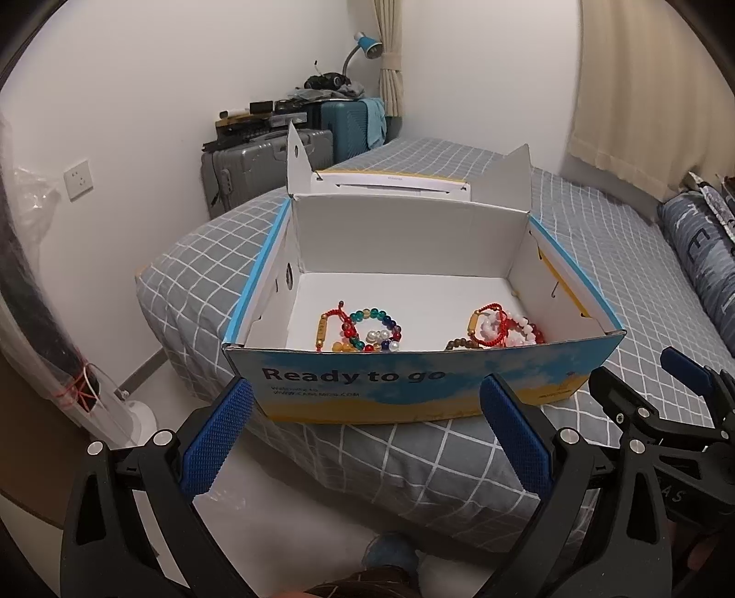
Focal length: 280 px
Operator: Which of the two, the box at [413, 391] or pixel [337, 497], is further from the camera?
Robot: pixel [337, 497]
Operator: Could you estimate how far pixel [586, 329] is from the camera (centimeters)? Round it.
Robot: 24
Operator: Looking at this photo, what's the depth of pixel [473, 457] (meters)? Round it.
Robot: 0.22
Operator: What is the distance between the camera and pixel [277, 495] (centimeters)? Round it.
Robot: 61
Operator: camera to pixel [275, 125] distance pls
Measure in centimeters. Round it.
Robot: 82
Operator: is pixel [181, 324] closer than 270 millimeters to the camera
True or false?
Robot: False.
